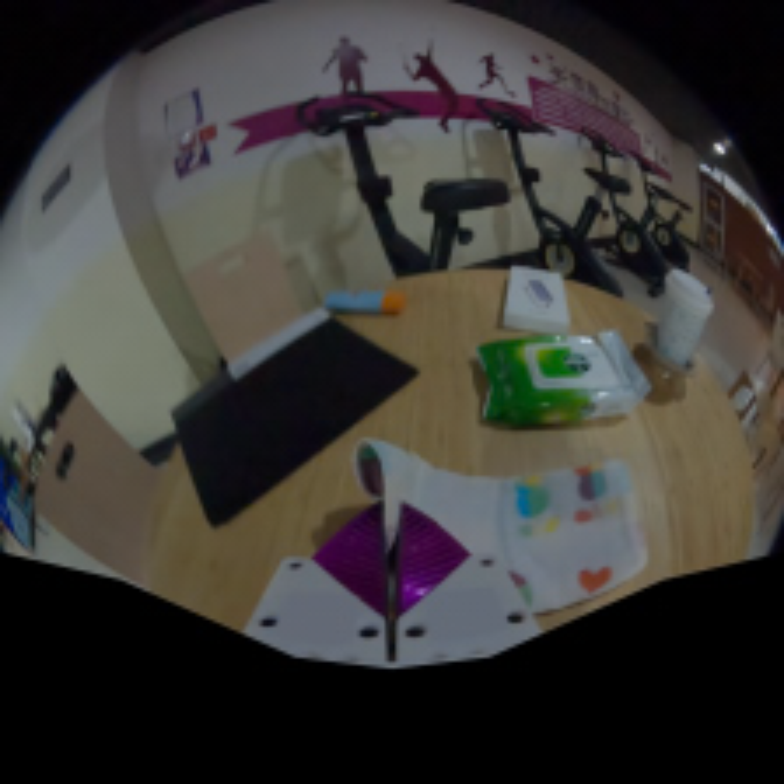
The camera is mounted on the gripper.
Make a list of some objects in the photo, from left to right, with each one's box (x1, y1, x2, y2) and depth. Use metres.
black exercise bike: [298, 94, 511, 276], 0.723 m
blue and orange tube: [326, 290, 406, 315], 0.517 m
black exercise bike: [476, 98, 630, 298], 1.537 m
green wet wipes pack: [480, 332, 651, 427], 0.316 m
white box: [504, 266, 570, 336], 0.445 m

